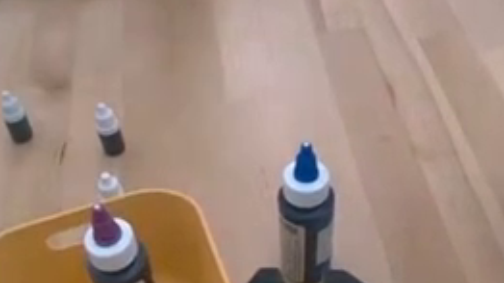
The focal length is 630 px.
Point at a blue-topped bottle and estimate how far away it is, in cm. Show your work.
Pixel: (306, 193)
Opposite edges: (279, 213), (333, 213)
Size in pixels = 333 - 279 = 54 px
Real size ≈ 3.3 cm
Distance from the camera = focal length · real size / size in pixels = 630 · 3.3 / 54 = 38.5 cm
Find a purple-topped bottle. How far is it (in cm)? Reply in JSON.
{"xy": [118, 260], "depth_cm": 34.1}
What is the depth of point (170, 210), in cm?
39.2
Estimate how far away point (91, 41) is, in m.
0.632
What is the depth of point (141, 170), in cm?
51.3
